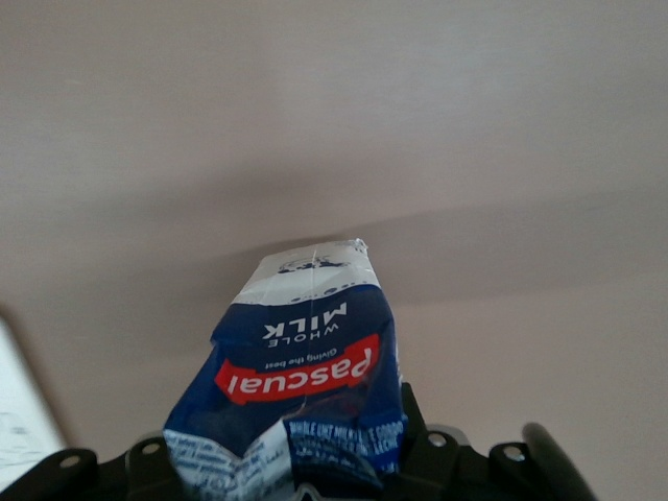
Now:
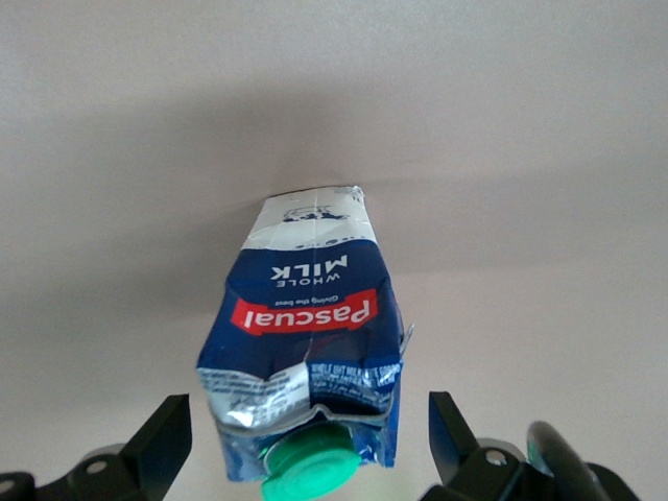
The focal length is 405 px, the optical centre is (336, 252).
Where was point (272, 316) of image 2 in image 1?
moved
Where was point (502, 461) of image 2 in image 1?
on the gripper
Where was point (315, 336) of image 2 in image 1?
moved
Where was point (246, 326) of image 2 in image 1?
moved
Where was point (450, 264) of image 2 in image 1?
[630, 295]
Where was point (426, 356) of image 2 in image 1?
[602, 386]
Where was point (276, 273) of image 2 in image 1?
moved
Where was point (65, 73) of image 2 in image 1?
[326, 140]
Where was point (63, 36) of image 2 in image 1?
[332, 112]
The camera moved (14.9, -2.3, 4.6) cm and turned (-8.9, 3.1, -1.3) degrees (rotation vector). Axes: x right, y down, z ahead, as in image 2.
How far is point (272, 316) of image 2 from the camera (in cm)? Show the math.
Match in image 1: it moved, so can't triangulate
Depth ≈ 16.2 cm
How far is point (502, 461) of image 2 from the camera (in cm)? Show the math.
Match in image 1: it moves with the camera, so can't triangulate
Depth ≈ 10.1 cm
